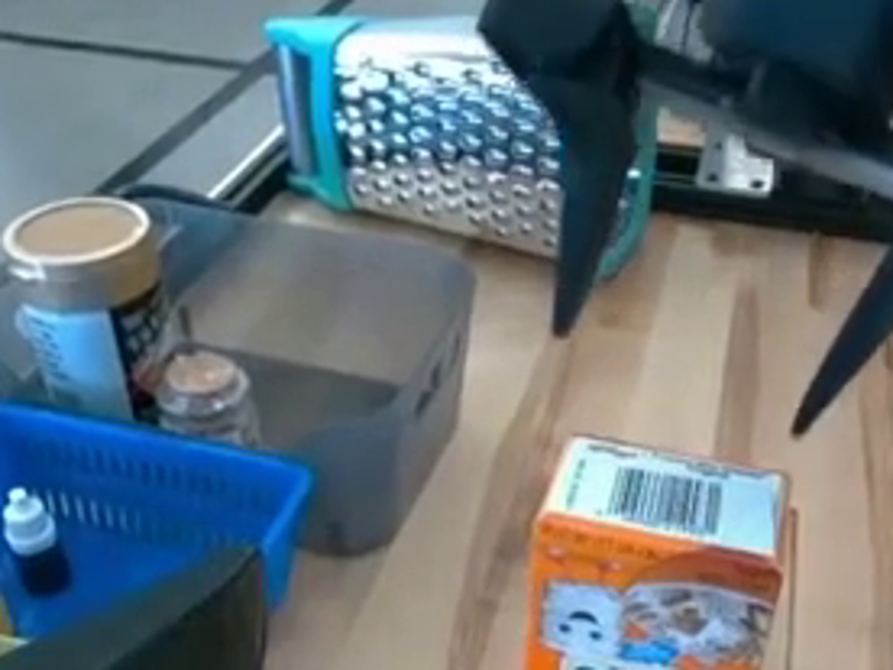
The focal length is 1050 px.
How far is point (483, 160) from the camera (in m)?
0.61
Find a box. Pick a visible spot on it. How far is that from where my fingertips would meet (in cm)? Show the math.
Where the fingertips would meet: at (647, 597), depth ≈ 11.0 cm
Box: at (658, 616), depth ≈ 31.3 cm
Forward = object depth - fingertip depth = 31.3 - 11.0 = 20.3 cm
Right of the fingertips ≈ 2.2 cm
Down from the fingertips ≈ 4.1 cm
Total distance = sqrt(forward^2 + right^2 + down^2) = sqrt(20.3^2 + 2.2^2 + 4.1^2) = 20.8 cm
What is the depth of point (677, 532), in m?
0.30
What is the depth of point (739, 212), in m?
0.71
